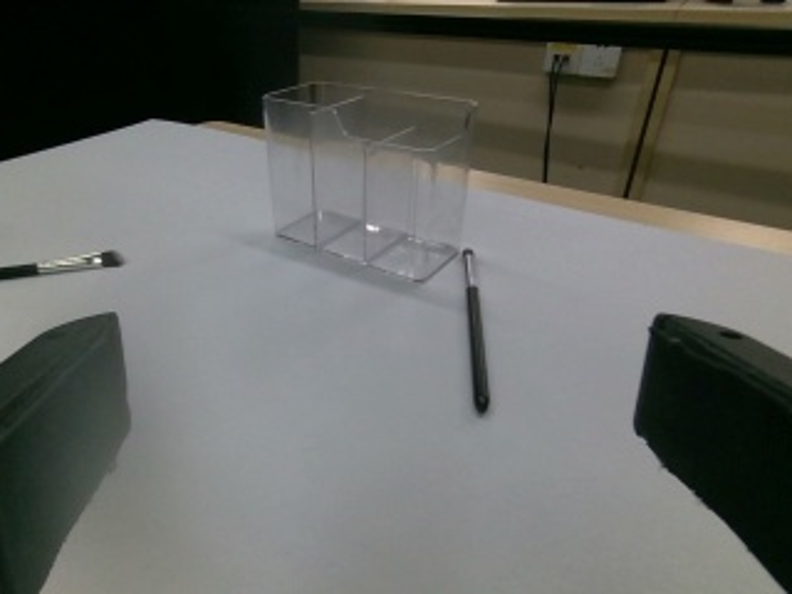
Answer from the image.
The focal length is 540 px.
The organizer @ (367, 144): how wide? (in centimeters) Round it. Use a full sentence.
The real-world width of the organizer @ (367, 144) is close to 13 cm.
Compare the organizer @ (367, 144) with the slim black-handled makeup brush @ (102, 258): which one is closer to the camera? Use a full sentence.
In the depth comparison of the organizer @ (367, 144) and the slim black-handled makeup brush @ (102, 258), the closer one is the organizer.
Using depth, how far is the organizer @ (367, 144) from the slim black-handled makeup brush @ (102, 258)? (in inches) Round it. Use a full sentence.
The distance of the organizer @ (367, 144) from the slim black-handled makeup brush @ (102, 258) is about 8 in.
